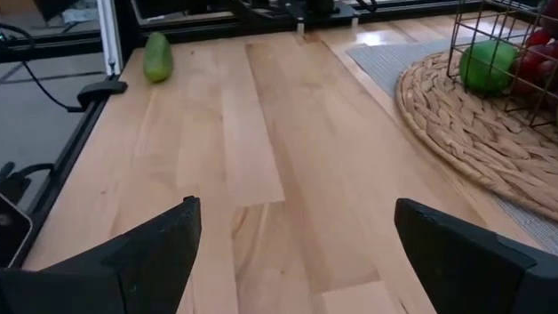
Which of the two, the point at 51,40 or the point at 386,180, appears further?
the point at 51,40

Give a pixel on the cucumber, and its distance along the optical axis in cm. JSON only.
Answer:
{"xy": [156, 54], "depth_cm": 41.6}

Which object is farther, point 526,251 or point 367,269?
point 367,269

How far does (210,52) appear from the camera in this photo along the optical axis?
1.595 ft

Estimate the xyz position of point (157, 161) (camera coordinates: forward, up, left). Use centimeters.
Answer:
(27.8, -0.4, 11.8)

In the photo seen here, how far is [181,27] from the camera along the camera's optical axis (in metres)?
0.54

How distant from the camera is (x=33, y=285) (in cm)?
3.9

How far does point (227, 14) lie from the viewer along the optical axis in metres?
0.57

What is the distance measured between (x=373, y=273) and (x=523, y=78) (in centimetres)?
26.2

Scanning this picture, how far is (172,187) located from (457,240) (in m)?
0.23

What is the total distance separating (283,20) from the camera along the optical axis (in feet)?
1.77

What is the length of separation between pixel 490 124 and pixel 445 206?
0.12 meters

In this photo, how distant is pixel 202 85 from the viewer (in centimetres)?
39.5

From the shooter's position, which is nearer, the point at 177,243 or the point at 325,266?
the point at 177,243

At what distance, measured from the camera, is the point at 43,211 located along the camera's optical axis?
0.23 metres

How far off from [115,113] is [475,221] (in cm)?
38.7

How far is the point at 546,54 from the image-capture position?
0.28 metres

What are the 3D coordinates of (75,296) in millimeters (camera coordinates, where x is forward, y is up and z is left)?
(46, -23, 33)
